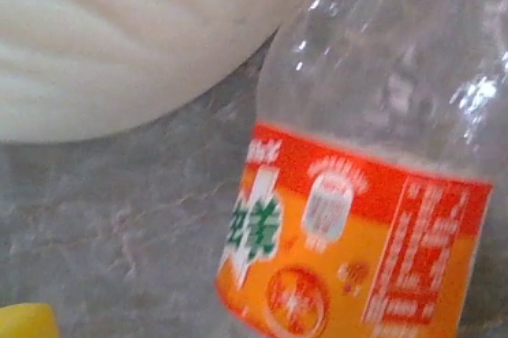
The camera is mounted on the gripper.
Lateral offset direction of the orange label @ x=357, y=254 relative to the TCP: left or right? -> right
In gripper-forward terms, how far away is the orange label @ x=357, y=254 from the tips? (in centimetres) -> 1.3 cm
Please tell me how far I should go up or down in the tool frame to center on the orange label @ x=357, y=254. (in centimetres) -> 0.3 cm up
